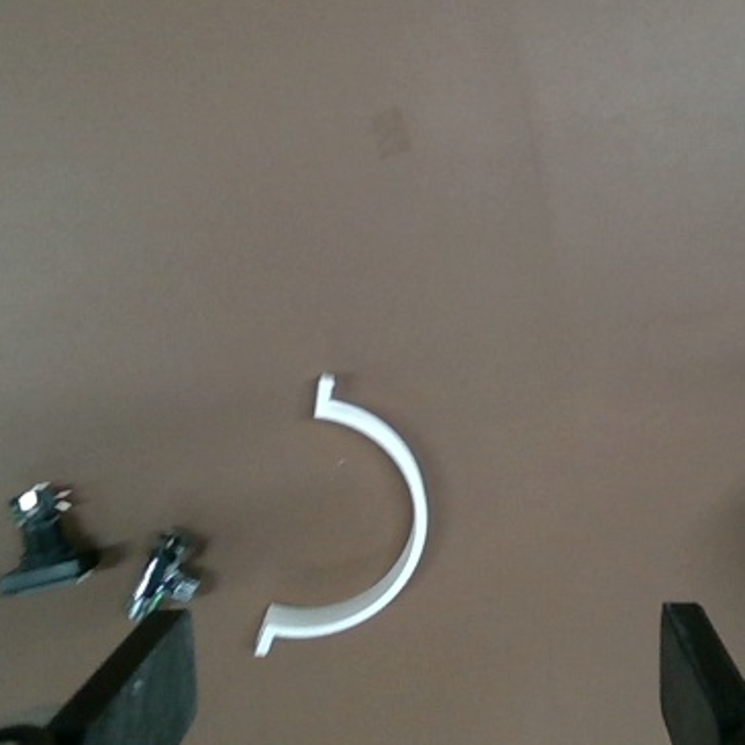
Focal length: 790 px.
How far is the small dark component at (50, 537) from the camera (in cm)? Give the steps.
Actual size ≈ 6.3 cm
Endpoints: (50, 486), (50, 586)
Size in the image = 586 - 486 = 100 px
Depth = focal length * actual size / size in the image = 790 * 6.3 / 100 = 49.8 cm
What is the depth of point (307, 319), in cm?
52.9
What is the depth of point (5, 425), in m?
0.509
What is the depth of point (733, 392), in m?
0.579
